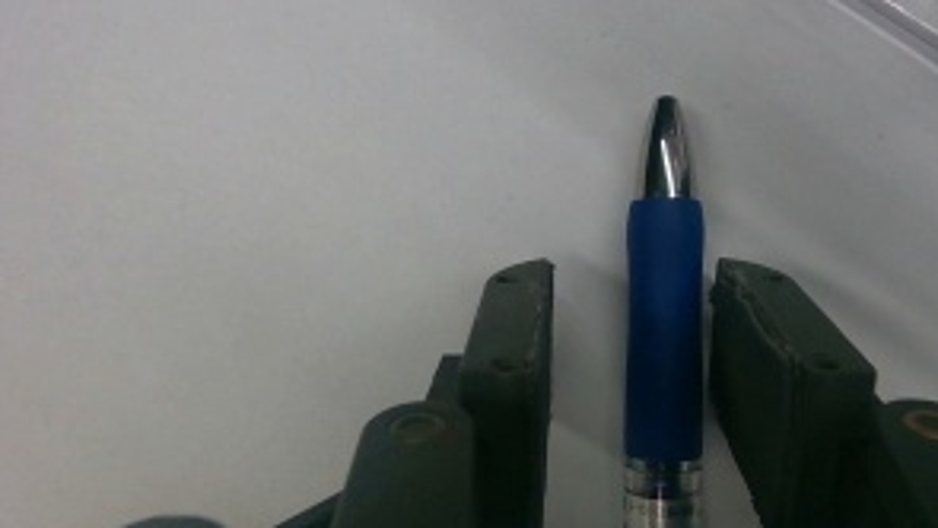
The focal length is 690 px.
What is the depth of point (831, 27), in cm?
11.1
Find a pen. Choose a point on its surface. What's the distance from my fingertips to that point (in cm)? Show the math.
Where the fingertips would meet: at (625, 316), depth ≈ 11.2 cm
Pen: at (662, 392), depth ≈ 9.2 cm
Forward = object depth - fingertip depth = 9.2 - 11.2 = -2.0 cm
Right of the fingertips ≈ 0.3 cm
Down from the fingertips ≈ 0.9 cm
Distance = √(forward² + right² + down²) = √((-2.0)² + 0.3² + 0.9²) = 2.2 cm
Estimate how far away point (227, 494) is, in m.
0.116
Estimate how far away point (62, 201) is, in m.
0.117
